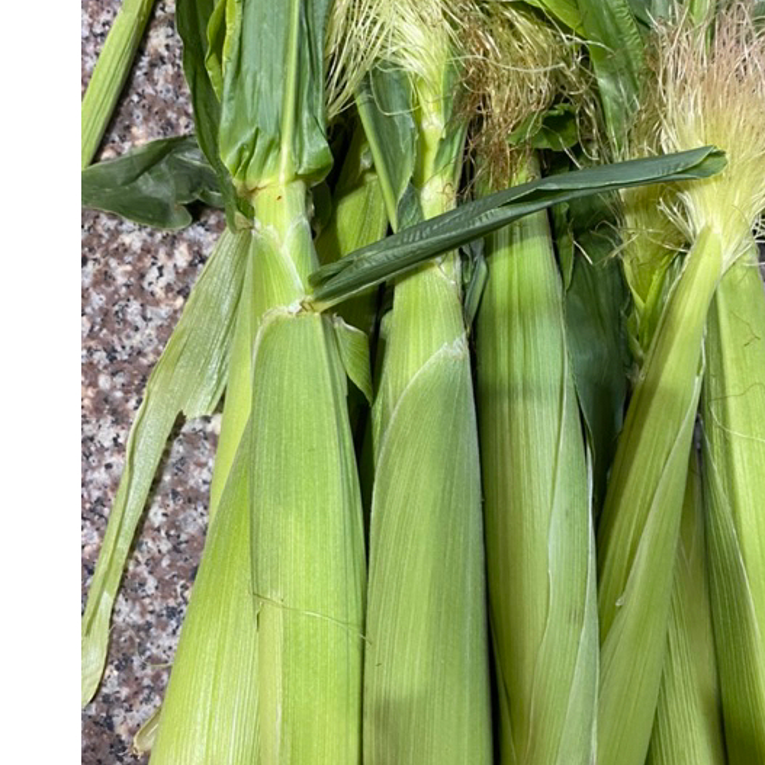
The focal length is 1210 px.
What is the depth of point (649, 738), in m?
0.434
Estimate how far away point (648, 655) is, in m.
0.425
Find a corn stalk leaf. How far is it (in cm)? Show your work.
Position in the image: (156, 423)
Endpoints: (82, 701), (238, 231)
Apparent size = √((238 - 82)² + (701 - 231)²) = 495 px
Real size ≈ 20.9 cm
Distance from the camera = focal length × real size / apparent size = 1210 × 20.9 / 495 = 51.1 cm
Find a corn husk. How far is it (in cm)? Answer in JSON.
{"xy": [302, 584], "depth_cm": 41.2}
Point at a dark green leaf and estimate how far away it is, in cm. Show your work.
Position in the image: (498, 217)
Endpoints: (312, 280), (713, 147)
Apparent size = √((713 - 312)² + (280 - 147)²) = 422 px
Real size ≈ 14.4 cm
Distance from the camera = focal length × real size / apparent size = 1210 × 14.4 / 422 = 41.3 cm
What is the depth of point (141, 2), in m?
0.518
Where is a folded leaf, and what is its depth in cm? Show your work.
Position in the image: (153, 183)
Endpoints: (82, 190), (217, 179)
Apparent size = √((217 - 82)² + (190 - 179)²) = 135 px
Real size ≈ 5.8 cm
Distance from the camera = focal length × real size / apparent size = 1210 × 5.8 / 135 = 52.0 cm
